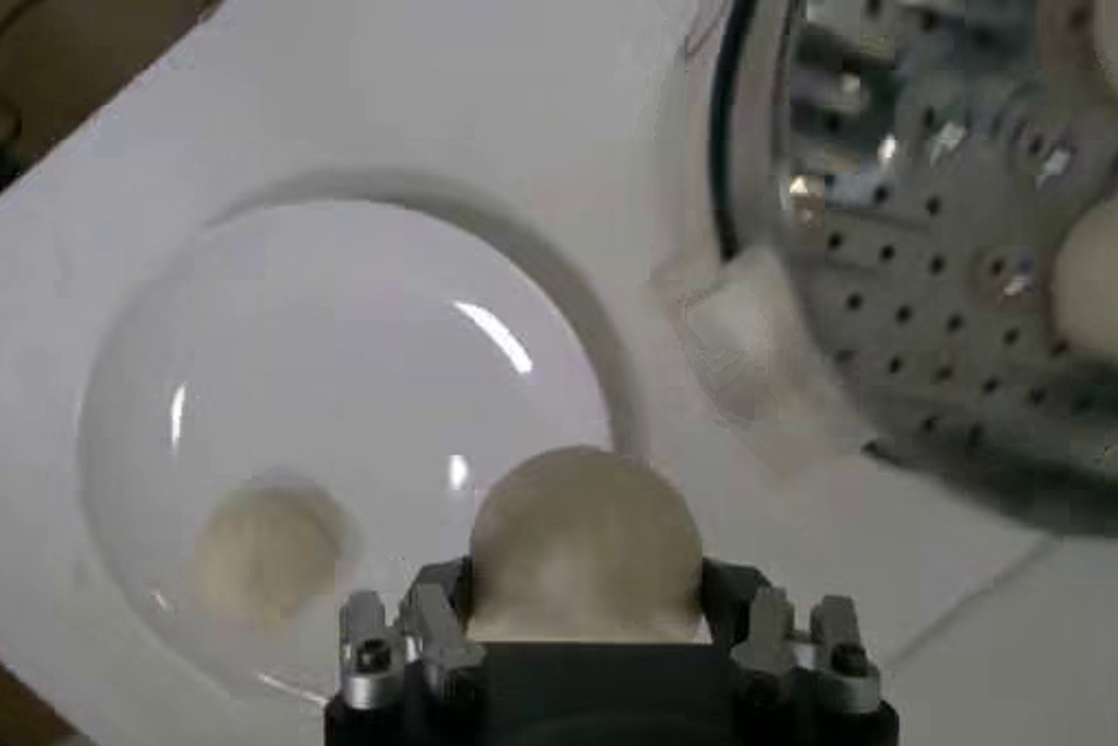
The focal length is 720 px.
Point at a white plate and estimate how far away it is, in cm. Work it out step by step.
Pixel: (342, 359)
Edges: (123, 588), (500, 255)
Size in the image = sqrt((500 - 123)**2 + (588 - 255)**2) = 503 px
Real size ~ 31.0 cm
Distance = focal length * real size / size in the image = 720 * 31.0 / 503 = 44.4 cm
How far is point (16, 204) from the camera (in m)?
0.401
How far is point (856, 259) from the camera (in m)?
0.310
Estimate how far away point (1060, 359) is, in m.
0.328
